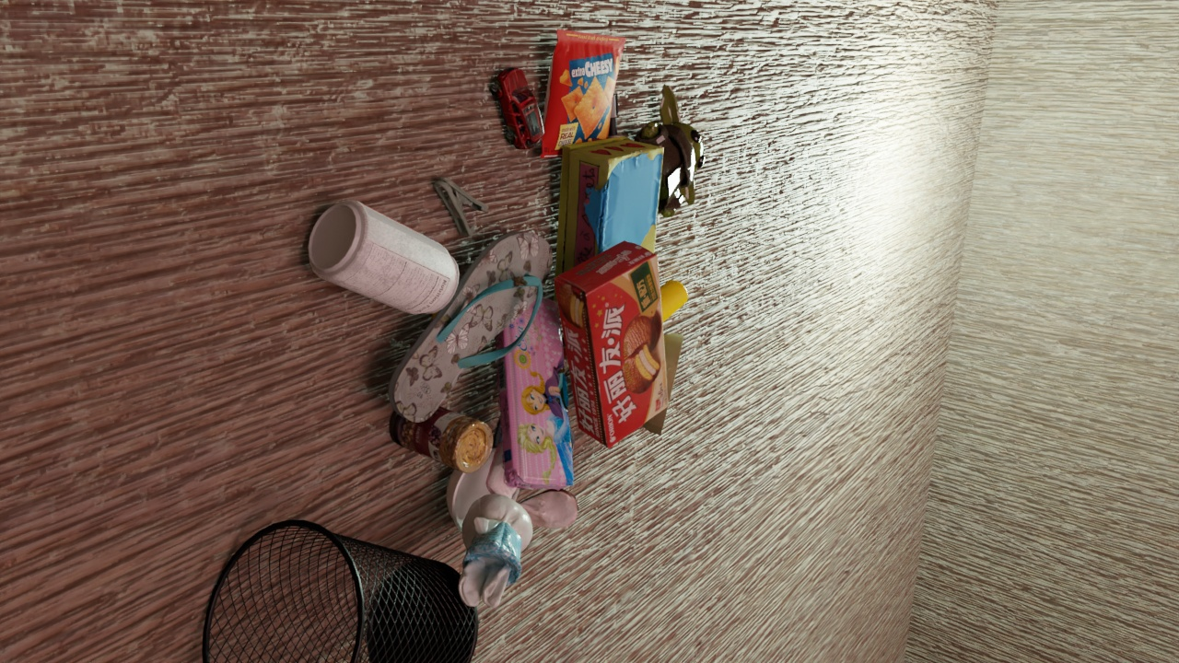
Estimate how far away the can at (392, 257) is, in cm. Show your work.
Edge pixels: (313, 226), (452, 296)
Actual size ≈ 15.1 cm
Size in the image = √((452 - 313)² + (296 - 226)²) = 156 px
Focal length ≈ 850 px
Distance = focal length · actual size / size in the image = 850 · 15.1 / 156 = 82.3 cm
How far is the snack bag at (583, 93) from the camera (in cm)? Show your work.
Edge pixels: (576, 31), (554, 156)
Actual size ≈ 15.3 cm
Size in the image = √((576 - 554)² + (156 - 31)²) = 127 px
Distance = focal length · actual size / size in the image = 850 · 15.3 / 127 = 102.4 cm
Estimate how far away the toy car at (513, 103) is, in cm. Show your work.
Edge pixels: (504, 69), (532, 148)
Actual size ≈ 9.4 cm
Size in the image = √((532 - 504)² + (148 - 69)²) = 84 px
Distance = focal length · actual size / size in the image = 850 · 9.4 / 84 = 95.1 cm
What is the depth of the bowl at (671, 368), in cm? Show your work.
Edge pixels: (675, 333), (652, 433)
Actual size ≈ 15.0 cm
Size in the image = √((675 - 652)² + (433 - 333)²) = 103 px
Distance = focal length · actual size / size in the image = 850 · 15.0 / 103 = 123.8 cm
